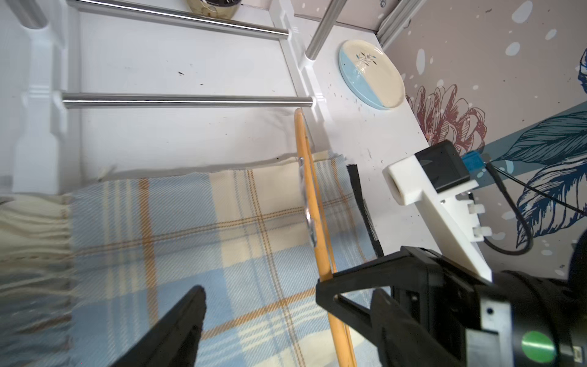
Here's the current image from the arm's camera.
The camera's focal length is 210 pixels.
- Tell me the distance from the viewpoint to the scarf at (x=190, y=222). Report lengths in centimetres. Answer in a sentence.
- The z-distance from the camera to the scarf at (x=190, y=222) is 24.4 centimetres.
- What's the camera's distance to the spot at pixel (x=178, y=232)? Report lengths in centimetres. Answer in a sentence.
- The camera sees the spot at pixel (x=178, y=232) at a depth of 23.7 centimetres.
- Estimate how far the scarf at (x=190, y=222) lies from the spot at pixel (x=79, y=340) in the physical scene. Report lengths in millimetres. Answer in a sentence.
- The Euclidean distance from the spot at pixel (x=79, y=340) to the scarf at (x=190, y=222) measures 125 millimetres.
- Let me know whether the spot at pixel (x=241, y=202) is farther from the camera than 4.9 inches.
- Yes
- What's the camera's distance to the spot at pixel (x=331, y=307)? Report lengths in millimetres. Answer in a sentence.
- Seen from the camera, the spot at pixel (x=331, y=307) lies at a depth of 160 millimetres.
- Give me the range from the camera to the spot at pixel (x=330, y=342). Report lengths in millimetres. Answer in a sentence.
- The z-distance from the camera to the spot at pixel (x=330, y=342) is 261 millimetres.
